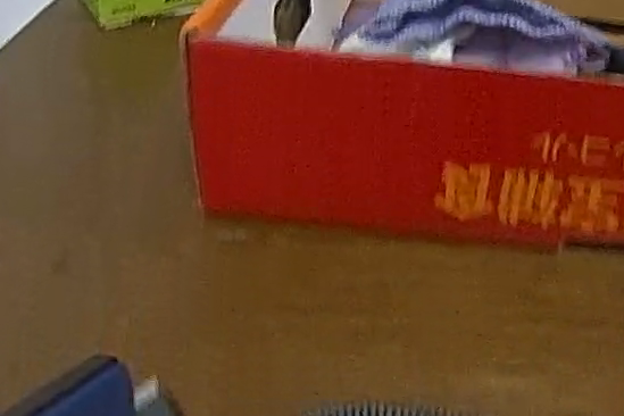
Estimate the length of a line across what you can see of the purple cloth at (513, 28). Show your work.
Physical size ≈ 9.6 cm
Edge pixels: (372, 10), (607, 41)
Apparent size = √((607 − 372)² + (41 − 10)²) = 237 px
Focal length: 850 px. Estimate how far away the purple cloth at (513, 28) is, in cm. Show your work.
Distance = focal length × physical size ÷ apparent size = 850 × 9.6 ÷ 237 = 34.4 cm
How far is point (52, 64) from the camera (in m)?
0.413
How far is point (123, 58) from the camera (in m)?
0.421
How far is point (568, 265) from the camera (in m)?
0.289
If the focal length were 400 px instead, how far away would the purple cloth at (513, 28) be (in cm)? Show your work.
Distance = focal length × physical size ÷ apparent size = 400 × 9.6 ÷ 237 = 16.2 cm
